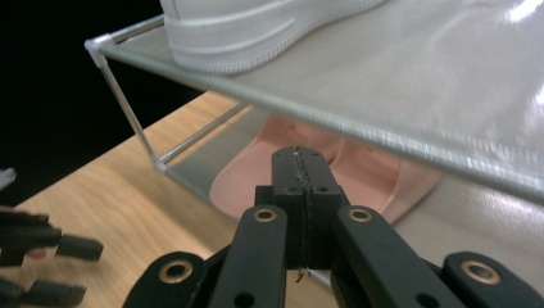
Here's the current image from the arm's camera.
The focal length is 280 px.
Is it the pink shoes @ (257, 173) or point (357, 132) that's farther from the camera?
A. point (357, 132)
B. the pink shoes @ (257, 173)
B.
Is it point (162, 247) or point (298, 288) that's farther from the camera?
A. point (162, 247)
B. point (298, 288)
A.
Is it point (279, 146) or point (270, 72) that's farther from the camera?
A. point (270, 72)
B. point (279, 146)
B.
What is the distance between the camera and point (57, 107)?
A. 94.8 cm
B. 56.0 cm
A.
what is distance of point (60, 157) to the camera
A. 178.3 cm
B. 309.9 cm
C. 102.6 cm
D. 538.6 cm
C.
I need the actual distance from the pink shoes @ (257, 173) to point (57, 107), not the on-screen one.
A. 95.9 cm
B. 55.0 cm
C. 291.5 cm
D. 167.2 cm
A.
